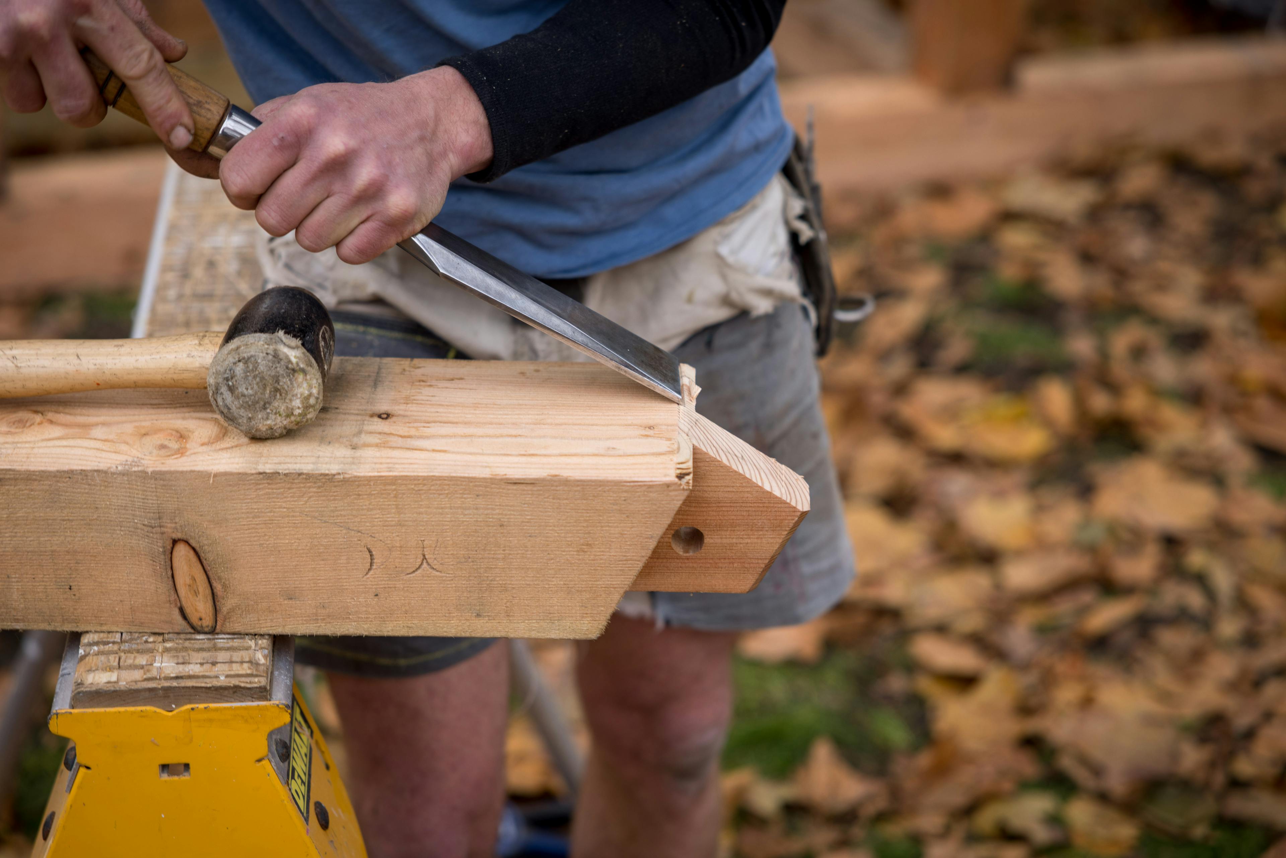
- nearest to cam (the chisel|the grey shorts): chisel
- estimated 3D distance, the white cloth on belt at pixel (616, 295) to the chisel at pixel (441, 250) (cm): 22.3
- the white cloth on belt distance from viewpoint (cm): 109.4
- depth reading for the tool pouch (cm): 117.6
